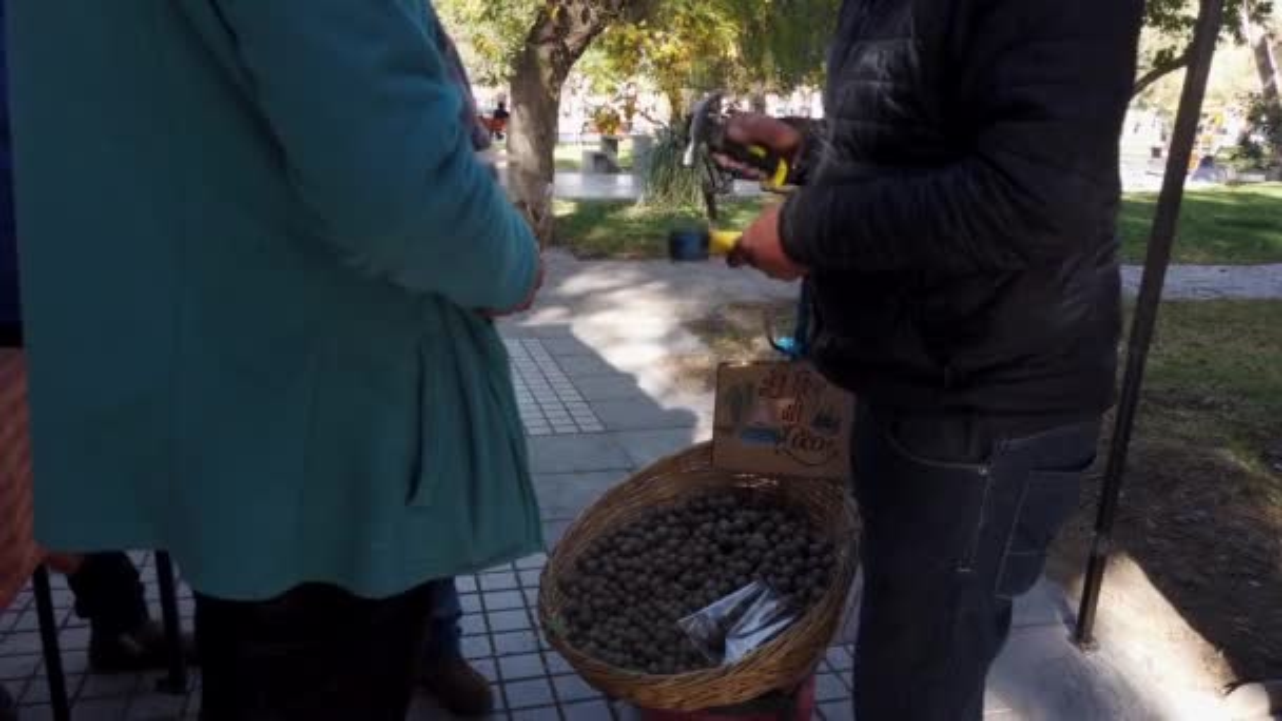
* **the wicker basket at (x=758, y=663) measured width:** 0.5 m.
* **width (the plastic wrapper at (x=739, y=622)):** 0.1 m.
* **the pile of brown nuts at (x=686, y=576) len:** 0.5 m.
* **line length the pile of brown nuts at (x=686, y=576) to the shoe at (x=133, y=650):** 1.1 m.
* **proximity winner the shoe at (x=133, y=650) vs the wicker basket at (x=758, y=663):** The wicker basket.
